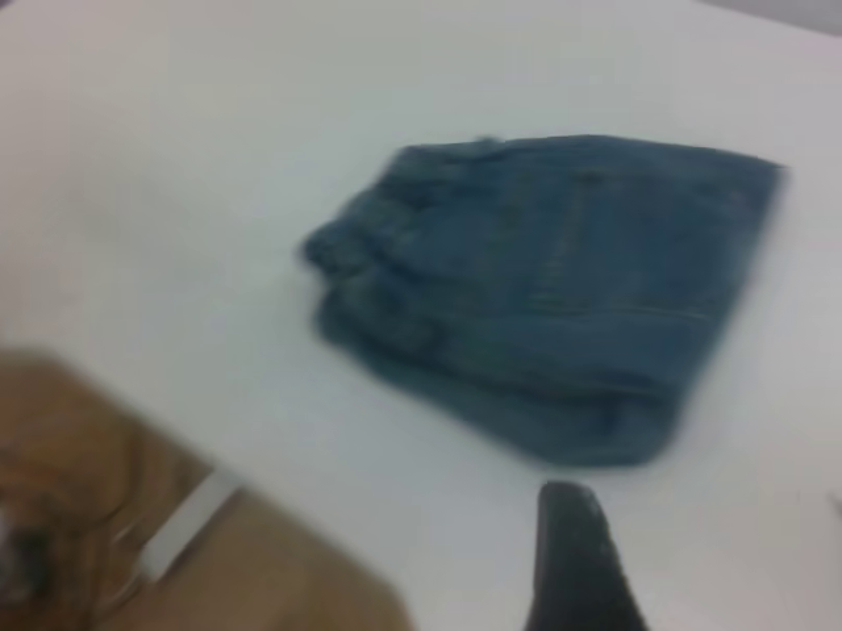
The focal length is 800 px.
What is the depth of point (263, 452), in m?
0.492
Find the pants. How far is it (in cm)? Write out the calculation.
Pixel: (553, 291)
Opposite edges: (377, 181), (718, 340)
Span in the image = √((718 − 377)² + (340 − 181)²) = 376 px
True span ≈ 25.6 cm
Distance from the camera = focal length × true span / span in the image = 800 × 25.6 / 376 = 54.5 cm
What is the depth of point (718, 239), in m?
0.520
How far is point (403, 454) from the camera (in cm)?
48.0
